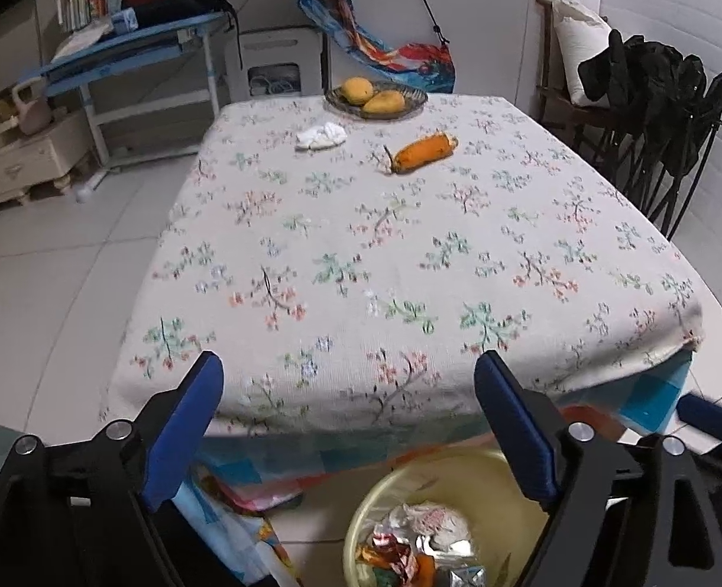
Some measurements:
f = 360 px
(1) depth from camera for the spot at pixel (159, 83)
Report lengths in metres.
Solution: About 1.156 metres
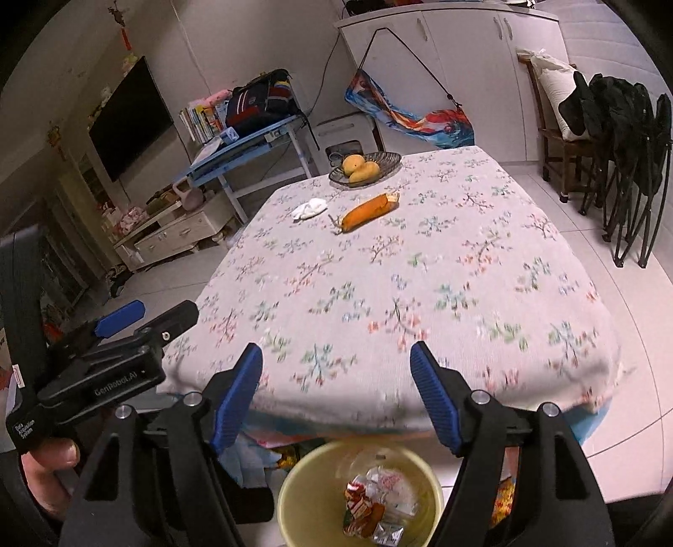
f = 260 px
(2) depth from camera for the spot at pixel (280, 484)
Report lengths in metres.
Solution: About 0.386 metres
